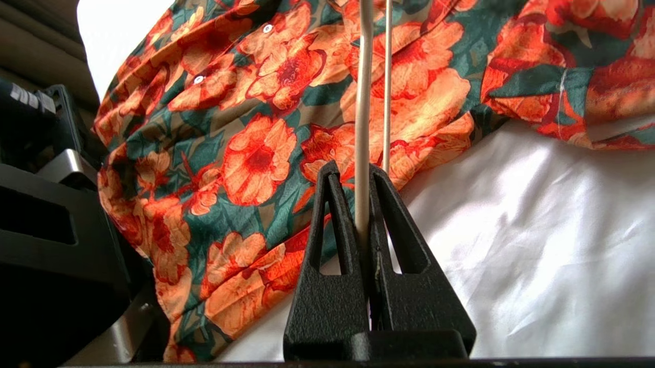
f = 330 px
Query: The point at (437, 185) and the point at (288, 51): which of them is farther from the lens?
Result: the point at (288, 51)
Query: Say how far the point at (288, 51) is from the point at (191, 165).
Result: 17.0cm
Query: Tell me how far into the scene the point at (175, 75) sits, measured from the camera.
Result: 43.4cm
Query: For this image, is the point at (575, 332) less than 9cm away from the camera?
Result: no
